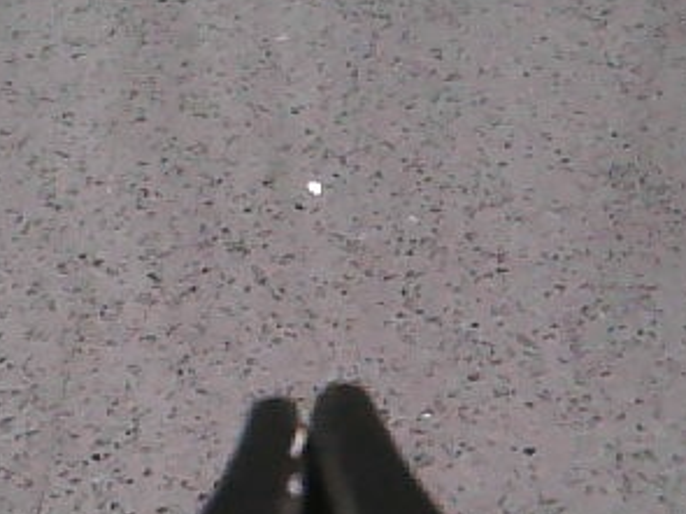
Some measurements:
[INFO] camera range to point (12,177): 346 millimeters
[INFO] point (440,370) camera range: 306 millimeters
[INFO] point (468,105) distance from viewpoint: 373 millimeters
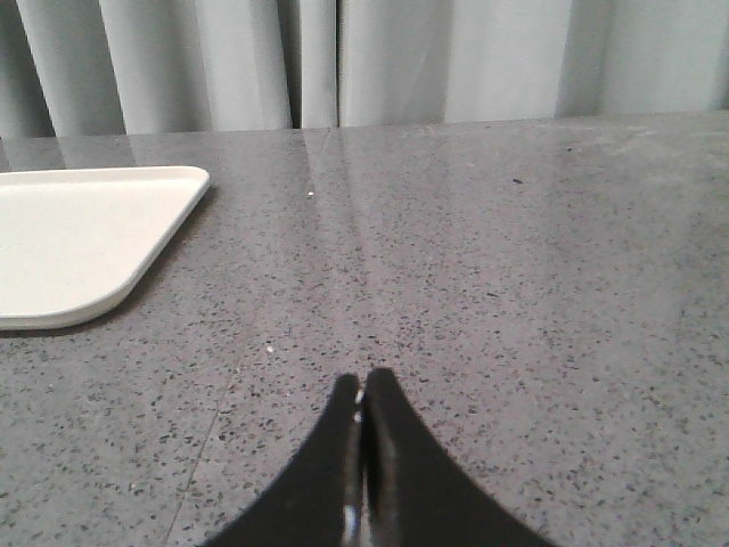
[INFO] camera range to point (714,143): 492 millimeters
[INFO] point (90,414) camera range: 229 millimeters
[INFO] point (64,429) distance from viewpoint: 222 millimeters
